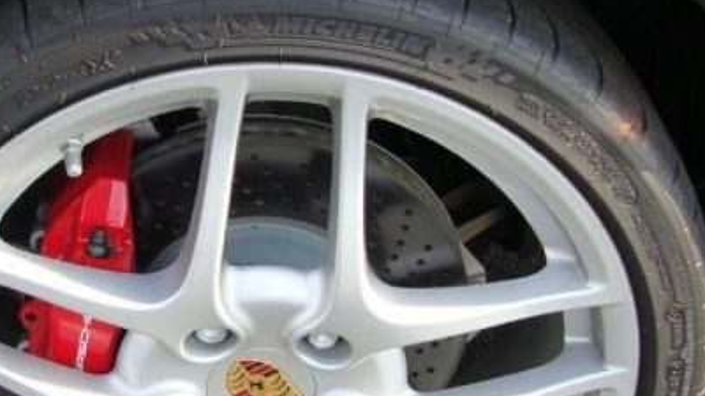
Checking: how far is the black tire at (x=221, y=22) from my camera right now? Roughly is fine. The distance from the camera to the black tire at (x=221, y=22) is 1.2 m.
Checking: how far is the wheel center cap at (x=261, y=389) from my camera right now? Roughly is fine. The distance from the camera to the wheel center cap at (x=261, y=389) is 1.4 m.
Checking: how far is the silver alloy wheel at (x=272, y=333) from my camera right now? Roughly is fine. The distance from the camera to the silver alloy wheel at (x=272, y=333) is 1.3 m.
